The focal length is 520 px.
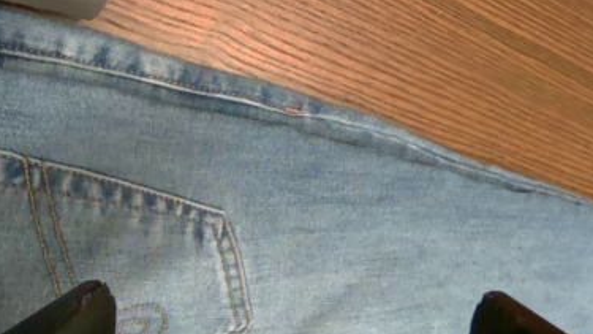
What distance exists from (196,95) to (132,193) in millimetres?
51

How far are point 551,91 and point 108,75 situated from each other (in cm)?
28.2

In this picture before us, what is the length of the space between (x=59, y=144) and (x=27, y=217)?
31 millimetres

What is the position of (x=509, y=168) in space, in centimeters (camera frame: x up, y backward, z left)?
(-0.1, -33.2, -13.8)

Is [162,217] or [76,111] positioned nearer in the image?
[76,111]

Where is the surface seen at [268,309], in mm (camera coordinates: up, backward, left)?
(-72, -267, 14)

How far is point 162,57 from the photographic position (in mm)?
218

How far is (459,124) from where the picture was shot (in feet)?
1.015

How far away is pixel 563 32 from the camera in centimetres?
33.9

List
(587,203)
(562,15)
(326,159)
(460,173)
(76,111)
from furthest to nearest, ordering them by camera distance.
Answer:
(587,203), (562,15), (460,173), (326,159), (76,111)

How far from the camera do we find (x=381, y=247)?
0.294 meters

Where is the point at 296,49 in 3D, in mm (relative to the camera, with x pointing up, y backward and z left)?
(59, -256, 0)

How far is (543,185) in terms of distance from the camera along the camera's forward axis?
0.348 meters

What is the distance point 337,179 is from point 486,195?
0.110 metres

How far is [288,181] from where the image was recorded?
0.260 meters

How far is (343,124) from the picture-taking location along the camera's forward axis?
0.884 feet

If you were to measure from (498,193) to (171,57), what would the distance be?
0.222 meters

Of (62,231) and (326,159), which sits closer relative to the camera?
(62,231)

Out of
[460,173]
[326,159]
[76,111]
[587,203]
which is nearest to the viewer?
[76,111]

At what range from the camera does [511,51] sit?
0.320 m

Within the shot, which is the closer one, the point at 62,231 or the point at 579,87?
the point at 62,231

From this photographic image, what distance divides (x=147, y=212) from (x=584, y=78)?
12.07 inches

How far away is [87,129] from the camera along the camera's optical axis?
205 mm
